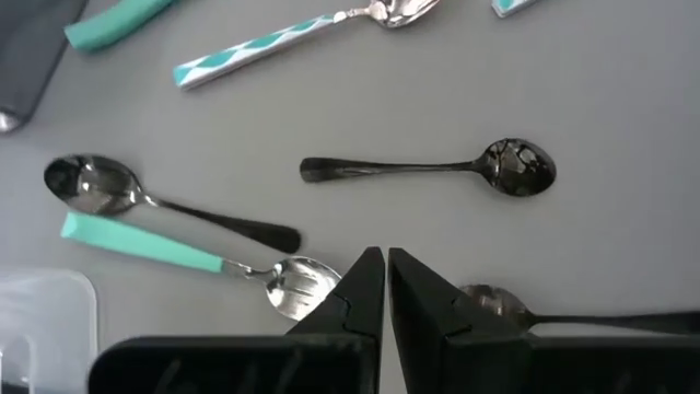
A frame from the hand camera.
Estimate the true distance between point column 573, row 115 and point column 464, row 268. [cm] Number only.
13.0
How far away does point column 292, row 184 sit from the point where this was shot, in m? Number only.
0.240
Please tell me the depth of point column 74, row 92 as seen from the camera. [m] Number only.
0.255
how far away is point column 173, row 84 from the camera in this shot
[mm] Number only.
253
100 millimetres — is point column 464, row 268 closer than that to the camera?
Nope
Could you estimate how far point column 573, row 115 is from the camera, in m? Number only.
0.241
